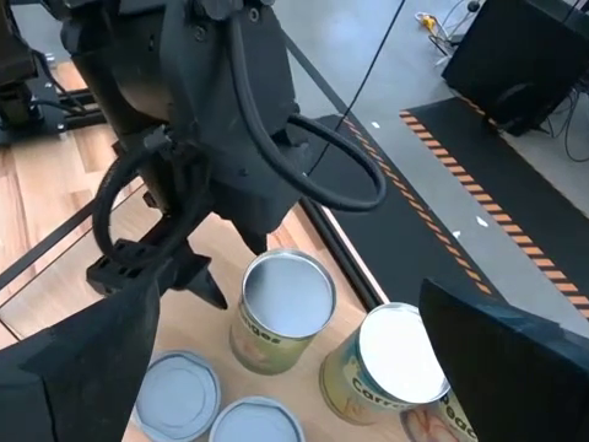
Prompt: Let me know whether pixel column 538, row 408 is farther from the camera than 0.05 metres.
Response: yes

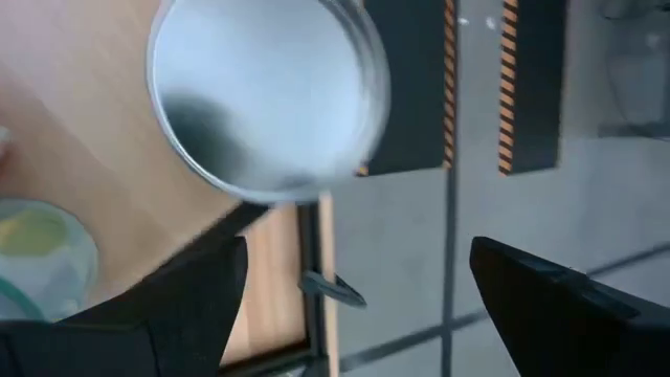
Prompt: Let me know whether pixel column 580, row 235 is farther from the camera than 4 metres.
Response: no

